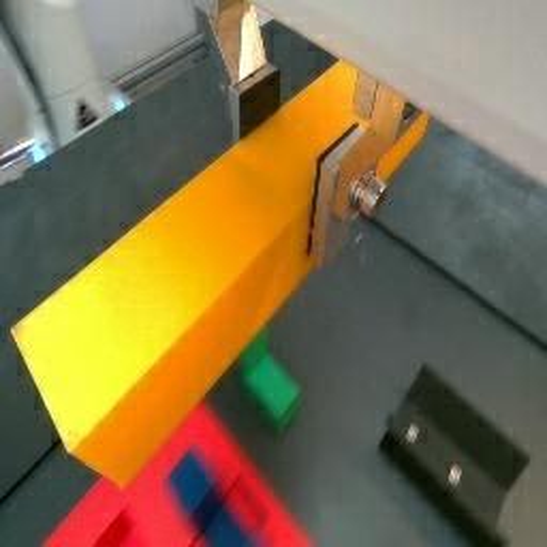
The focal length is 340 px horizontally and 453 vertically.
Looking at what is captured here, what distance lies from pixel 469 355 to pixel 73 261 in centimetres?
50.0

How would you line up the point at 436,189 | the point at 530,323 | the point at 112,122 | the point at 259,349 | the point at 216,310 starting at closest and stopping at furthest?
the point at 216,310, the point at 259,349, the point at 112,122, the point at 530,323, the point at 436,189

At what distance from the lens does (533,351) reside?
0.43 m

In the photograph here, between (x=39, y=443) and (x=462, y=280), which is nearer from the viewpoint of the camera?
(x=39, y=443)

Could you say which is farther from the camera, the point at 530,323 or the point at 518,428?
the point at 530,323

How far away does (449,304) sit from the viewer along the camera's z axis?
47.3 cm

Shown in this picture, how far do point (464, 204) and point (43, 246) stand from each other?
550 millimetres

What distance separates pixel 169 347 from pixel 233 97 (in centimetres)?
8.5

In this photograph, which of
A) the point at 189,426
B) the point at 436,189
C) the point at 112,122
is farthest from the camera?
the point at 436,189

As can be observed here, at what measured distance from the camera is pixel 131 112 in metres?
0.42

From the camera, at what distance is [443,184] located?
49.3cm

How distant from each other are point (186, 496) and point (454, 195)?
1.511ft

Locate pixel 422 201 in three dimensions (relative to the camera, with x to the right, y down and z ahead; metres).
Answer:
(0.238, -0.085, 0.511)

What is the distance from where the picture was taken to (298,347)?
0.44 meters

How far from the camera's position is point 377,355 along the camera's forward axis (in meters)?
0.43

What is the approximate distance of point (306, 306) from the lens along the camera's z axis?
1.554 ft

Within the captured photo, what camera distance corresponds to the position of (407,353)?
436 mm

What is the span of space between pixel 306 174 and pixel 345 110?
4.2 cm

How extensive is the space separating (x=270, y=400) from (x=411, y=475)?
16.1cm

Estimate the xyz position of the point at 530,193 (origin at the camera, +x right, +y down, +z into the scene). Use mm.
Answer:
(348, -82, 437)

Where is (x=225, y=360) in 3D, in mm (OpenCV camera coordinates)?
(-17, 26, 137)

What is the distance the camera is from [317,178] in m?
0.13

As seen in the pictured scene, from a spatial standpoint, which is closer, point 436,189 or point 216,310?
point 216,310
